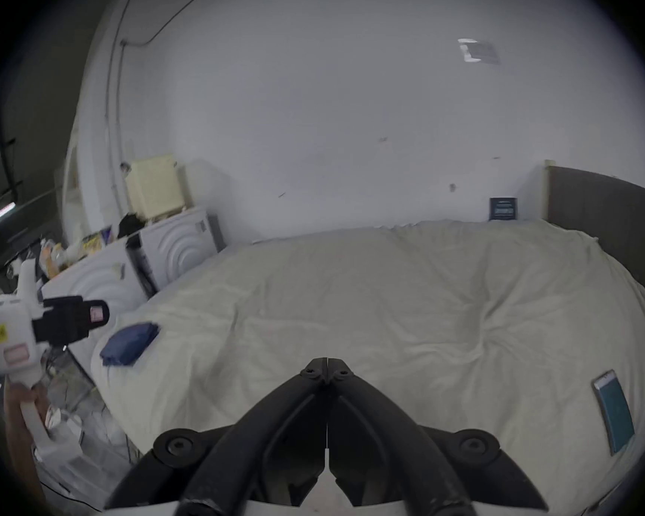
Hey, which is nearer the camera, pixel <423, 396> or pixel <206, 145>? pixel <423, 396>
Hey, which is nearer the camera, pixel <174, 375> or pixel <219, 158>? pixel <174, 375>
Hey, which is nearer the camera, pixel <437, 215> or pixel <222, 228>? pixel <437, 215>
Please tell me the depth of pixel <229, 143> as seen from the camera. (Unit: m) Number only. 1.22
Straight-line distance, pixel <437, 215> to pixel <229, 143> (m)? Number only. 1.37
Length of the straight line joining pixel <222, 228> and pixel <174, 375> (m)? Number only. 1.32
